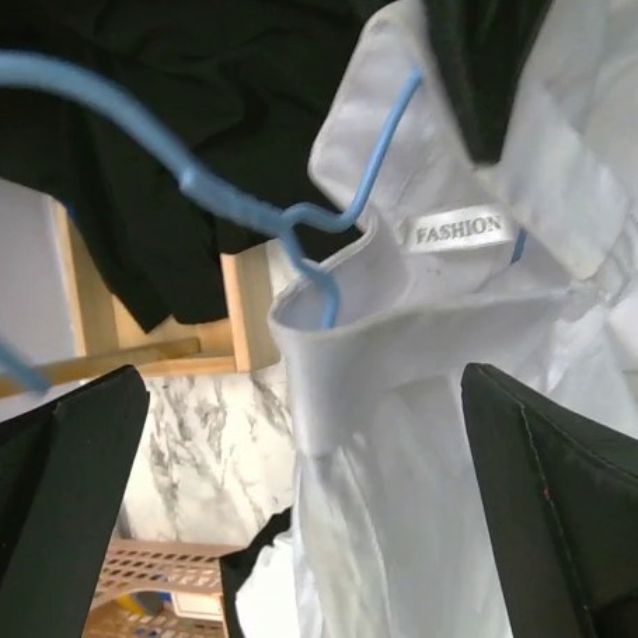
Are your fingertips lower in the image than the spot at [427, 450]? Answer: no
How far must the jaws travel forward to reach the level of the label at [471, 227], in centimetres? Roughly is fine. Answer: 6 cm
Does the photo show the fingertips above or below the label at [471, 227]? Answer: below
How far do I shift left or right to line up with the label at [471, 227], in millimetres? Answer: 55 mm right
